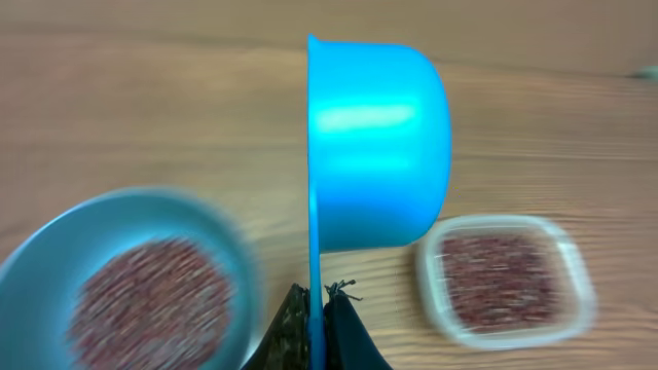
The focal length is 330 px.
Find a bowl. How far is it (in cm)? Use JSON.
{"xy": [565, 263], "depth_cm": 32.9}
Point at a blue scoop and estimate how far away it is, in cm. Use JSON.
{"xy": [377, 103], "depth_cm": 9.3}
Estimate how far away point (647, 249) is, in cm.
43.8
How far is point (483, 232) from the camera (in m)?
0.352
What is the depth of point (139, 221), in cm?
27.3
